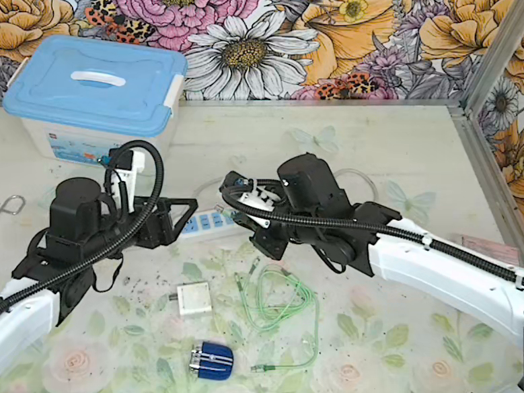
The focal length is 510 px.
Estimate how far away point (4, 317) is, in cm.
53.5
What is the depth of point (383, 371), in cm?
85.1
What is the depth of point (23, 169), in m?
1.114
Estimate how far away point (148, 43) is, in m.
1.154
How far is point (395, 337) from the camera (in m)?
0.881
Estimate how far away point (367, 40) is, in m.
1.148
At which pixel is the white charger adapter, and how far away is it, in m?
(194, 298), 0.891 m
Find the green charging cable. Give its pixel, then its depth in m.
(271, 296), 0.928 m
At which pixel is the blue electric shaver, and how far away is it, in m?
(209, 360), 0.822 m
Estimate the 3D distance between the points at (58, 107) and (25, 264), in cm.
43.4
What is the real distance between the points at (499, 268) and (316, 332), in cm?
45.6
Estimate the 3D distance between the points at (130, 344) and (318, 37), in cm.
74.6
